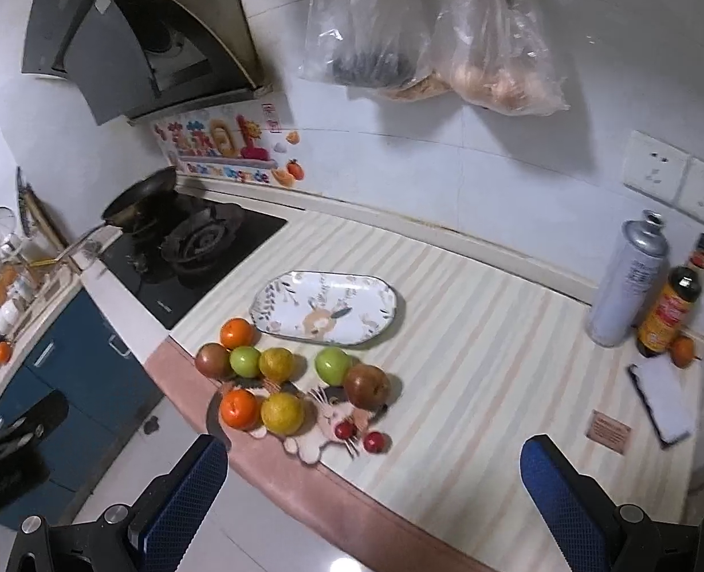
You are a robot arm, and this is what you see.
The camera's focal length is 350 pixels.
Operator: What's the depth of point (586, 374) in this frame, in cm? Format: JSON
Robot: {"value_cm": 46.1}
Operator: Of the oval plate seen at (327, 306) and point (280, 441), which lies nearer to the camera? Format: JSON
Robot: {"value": "point (280, 441)"}
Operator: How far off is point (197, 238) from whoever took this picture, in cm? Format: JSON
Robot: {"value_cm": 91.3}
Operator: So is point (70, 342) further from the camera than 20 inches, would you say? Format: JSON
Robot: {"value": true}
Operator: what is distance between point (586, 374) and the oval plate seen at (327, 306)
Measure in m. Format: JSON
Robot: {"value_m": 0.470}
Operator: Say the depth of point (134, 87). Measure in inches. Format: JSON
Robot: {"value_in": 23.1}
